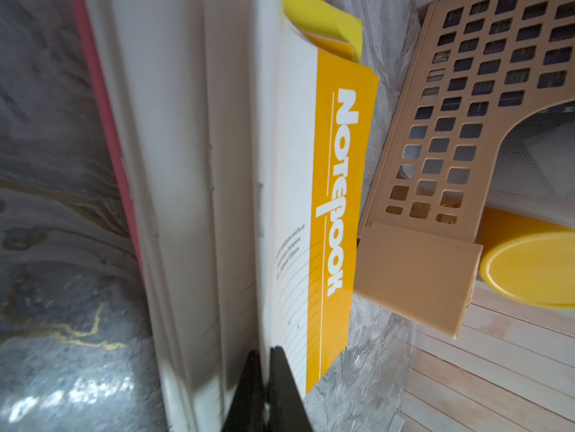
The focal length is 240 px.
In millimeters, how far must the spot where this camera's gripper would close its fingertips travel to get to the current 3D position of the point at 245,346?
12

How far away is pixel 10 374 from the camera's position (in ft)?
0.218

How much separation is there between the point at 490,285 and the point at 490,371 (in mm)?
699

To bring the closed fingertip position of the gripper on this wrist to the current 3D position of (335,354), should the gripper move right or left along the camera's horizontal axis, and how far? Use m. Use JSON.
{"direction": "right", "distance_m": 0.042}

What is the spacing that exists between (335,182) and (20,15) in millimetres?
128

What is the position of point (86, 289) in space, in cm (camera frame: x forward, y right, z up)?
(7.9, -7.1, -2.4)

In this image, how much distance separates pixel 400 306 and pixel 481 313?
76.5 centimetres

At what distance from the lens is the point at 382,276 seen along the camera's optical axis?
0.742 feet

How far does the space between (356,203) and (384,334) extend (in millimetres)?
347

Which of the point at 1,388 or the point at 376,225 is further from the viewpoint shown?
the point at 376,225

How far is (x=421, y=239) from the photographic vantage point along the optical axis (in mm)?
219

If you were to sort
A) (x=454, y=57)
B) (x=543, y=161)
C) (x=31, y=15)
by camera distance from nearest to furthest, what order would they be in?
(x=31, y=15), (x=543, y=161), (x=454, y=57)

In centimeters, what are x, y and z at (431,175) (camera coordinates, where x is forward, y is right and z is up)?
(23.3, 12.9, 3.4)

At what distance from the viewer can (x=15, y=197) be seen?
6.2cm

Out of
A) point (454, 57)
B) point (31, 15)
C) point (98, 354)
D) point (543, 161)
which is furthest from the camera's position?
point (454, 57)

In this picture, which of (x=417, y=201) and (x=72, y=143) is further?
(x=417, y=201)

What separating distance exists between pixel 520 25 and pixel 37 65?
1.125 ft

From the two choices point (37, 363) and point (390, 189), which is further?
point (390, 189)

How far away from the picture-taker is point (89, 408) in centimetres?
8.5

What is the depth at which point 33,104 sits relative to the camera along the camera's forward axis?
0.063m

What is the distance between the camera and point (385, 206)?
0.806 ft

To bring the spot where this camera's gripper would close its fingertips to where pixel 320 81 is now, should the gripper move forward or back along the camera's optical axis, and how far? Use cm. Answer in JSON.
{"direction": "forward", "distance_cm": 1.9}

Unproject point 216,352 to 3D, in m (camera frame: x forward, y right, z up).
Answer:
(0.083, -0.025, -0.046)

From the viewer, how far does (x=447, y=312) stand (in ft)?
0.631

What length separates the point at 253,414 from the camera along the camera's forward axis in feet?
0.211

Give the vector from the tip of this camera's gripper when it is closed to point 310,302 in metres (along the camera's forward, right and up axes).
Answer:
(0.041, 0.021, 0.007)

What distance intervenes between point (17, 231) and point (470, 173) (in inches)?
11.00
